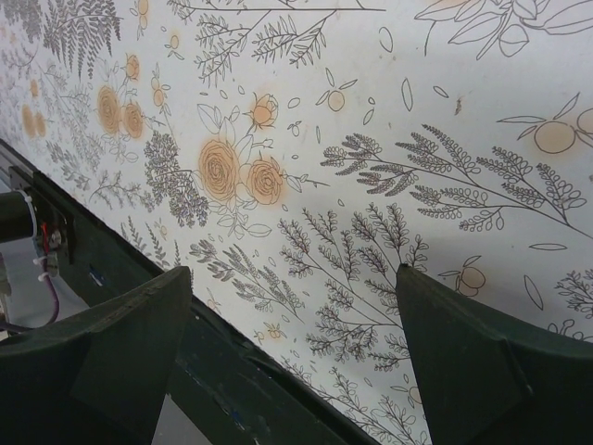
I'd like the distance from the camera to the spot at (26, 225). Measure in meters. 0.454 m.
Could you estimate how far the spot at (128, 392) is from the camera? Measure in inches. 3.7 in.
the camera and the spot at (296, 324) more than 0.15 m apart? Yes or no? Yes.
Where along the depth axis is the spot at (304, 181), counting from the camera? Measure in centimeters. 19.3 cm.
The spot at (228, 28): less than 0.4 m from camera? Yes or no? Yes.
